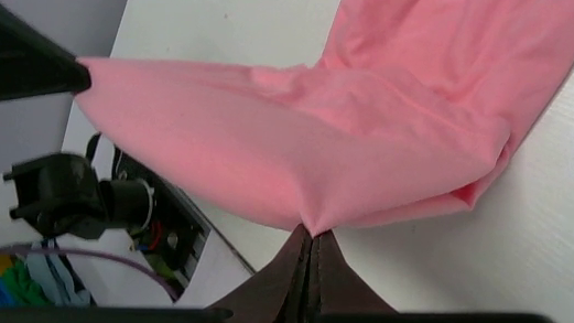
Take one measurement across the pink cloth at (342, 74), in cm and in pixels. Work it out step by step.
Physical size ≈ 29.6 cm
Edges: (91, 74), (565, 74)
Size in pixels = 565 - 91 = 474 px
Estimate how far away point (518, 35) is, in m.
0.29
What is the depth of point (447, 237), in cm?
31.5
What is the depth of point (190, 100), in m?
0.22
